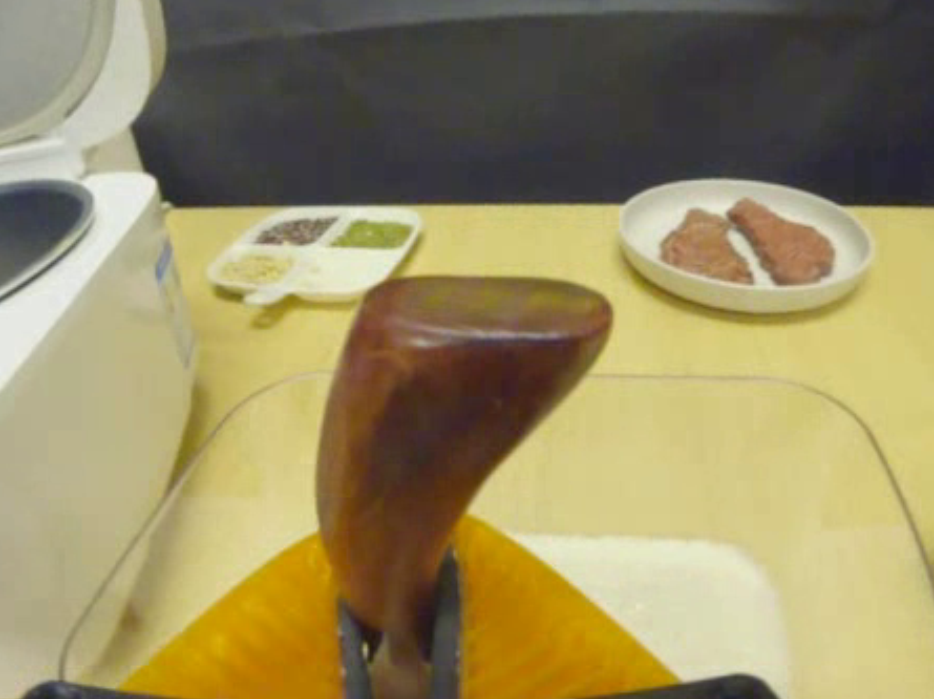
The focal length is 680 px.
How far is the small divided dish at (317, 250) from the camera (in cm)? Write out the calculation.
Real size ~ 17.0 cm
Edge pixels: (207, 270), (416, 244)
Size in the image = sqrt((416 - 207)**2 + (270 - 244)**2) = 211 px
Depth = focal length * real size / size in the image = 680 * 17.0 / 211 = 54.8 cm
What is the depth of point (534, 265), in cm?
51.1
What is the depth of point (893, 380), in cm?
31.3
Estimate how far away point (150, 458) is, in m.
0.259
